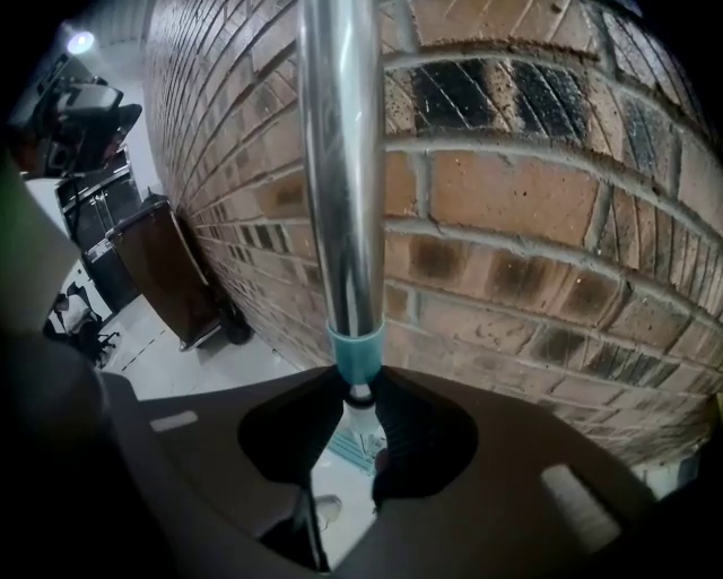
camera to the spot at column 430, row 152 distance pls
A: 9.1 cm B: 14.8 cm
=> A
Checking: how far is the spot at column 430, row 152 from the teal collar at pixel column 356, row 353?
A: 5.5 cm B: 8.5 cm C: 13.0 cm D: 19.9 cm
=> C
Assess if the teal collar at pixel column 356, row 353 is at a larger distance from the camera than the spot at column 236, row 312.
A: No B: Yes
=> A
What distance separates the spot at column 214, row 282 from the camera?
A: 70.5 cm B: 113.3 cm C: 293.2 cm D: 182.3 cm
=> B
